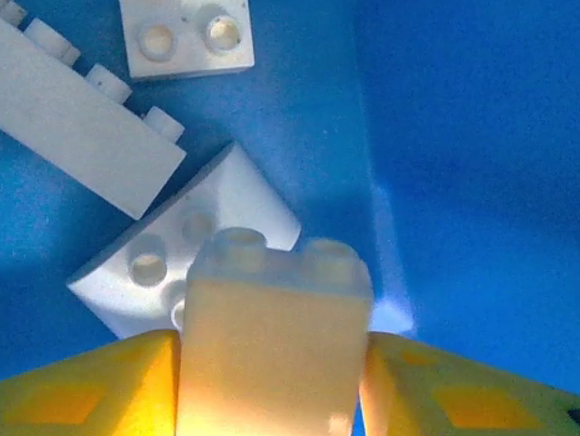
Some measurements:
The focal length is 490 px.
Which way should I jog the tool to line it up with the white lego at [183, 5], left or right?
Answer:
left
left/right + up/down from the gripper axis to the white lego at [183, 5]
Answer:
left: 0.9 in, up: 2.2 in
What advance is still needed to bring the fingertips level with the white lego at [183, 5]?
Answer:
roughly 2.2 in
